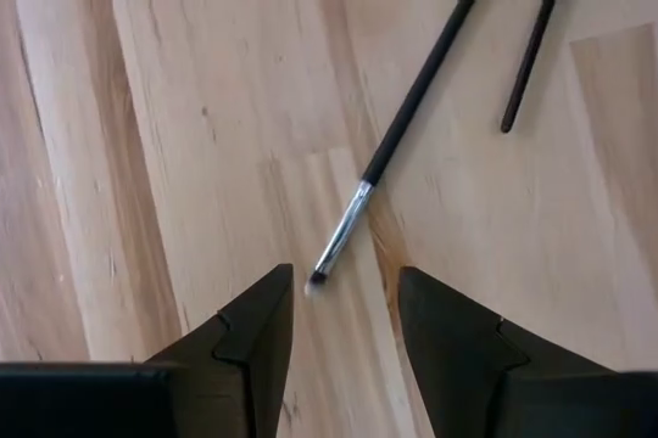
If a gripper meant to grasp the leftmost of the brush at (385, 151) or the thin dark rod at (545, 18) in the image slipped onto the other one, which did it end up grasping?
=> the thin dark rod
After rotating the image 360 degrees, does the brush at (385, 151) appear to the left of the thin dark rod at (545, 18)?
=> yes
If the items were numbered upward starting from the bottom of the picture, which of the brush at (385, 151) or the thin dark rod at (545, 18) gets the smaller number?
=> the brush
